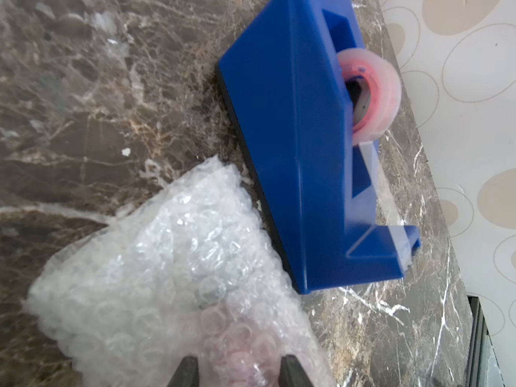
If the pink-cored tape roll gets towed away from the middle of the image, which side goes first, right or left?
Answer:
right
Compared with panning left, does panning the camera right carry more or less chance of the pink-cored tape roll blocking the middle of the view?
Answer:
more
